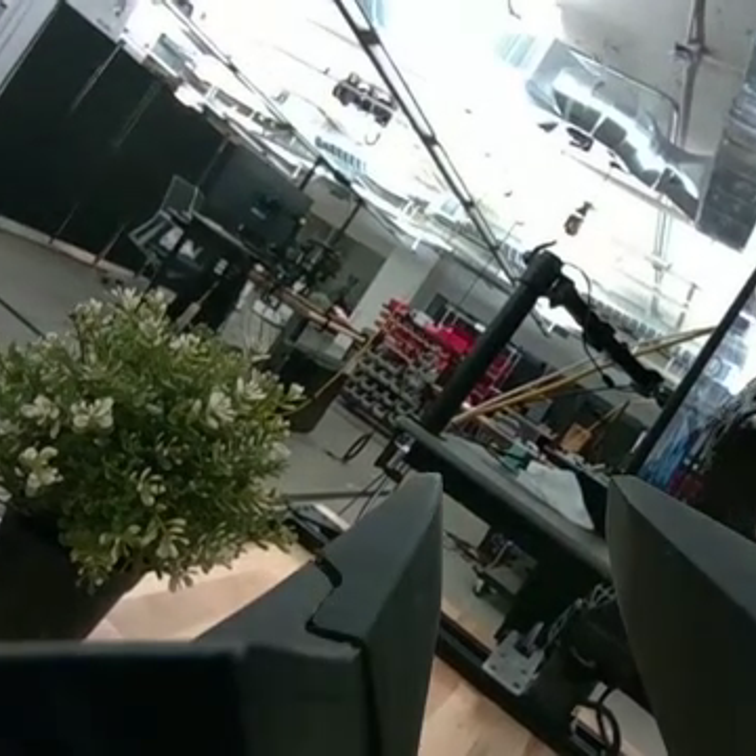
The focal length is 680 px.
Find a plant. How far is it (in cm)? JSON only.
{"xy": [116, 427], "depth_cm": 35.2}
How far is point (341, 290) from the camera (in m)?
4.77
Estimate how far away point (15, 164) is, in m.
3.86
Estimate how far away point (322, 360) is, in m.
4.34
